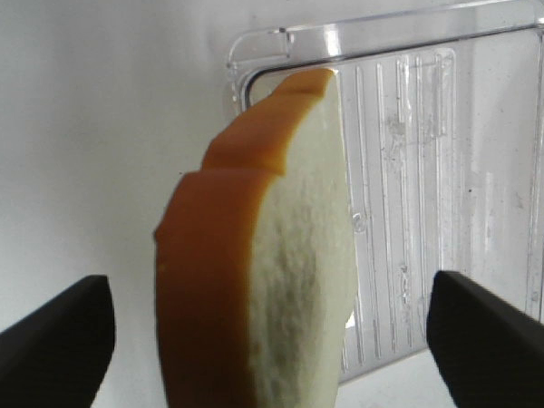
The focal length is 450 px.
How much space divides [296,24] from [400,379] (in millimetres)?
209

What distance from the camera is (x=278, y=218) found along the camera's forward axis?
0.314 ft

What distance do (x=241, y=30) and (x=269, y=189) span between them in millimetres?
113

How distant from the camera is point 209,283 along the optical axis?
83 mm

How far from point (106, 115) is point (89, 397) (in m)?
0.104

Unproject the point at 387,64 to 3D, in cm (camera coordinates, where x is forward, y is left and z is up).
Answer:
(20.9, -5.4, 6.6)

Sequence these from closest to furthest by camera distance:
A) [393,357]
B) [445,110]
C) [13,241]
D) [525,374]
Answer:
[525,374]
[13,241]
[445,110]
[393,357]

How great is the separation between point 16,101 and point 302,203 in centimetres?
11.4

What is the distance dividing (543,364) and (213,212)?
0.063 meters

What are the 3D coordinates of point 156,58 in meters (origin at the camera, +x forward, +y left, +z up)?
(0.172, 0.045, 0.056)

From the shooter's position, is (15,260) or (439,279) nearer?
(439,279)

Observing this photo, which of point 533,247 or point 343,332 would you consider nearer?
point 343,332

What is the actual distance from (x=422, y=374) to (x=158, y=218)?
0.627ft

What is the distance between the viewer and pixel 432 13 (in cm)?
21.1

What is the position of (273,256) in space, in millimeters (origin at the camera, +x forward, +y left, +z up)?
(92, 0, -11)

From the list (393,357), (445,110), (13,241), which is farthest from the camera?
(393,357)

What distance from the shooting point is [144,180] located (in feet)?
0.602

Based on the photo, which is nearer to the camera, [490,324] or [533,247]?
[490,324]

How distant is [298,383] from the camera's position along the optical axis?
0.108 meters

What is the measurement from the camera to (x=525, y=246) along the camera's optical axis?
0.281 m

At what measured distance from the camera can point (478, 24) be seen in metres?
0.222

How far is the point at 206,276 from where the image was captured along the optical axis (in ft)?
0.274

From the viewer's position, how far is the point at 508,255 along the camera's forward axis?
27.7 centimetres
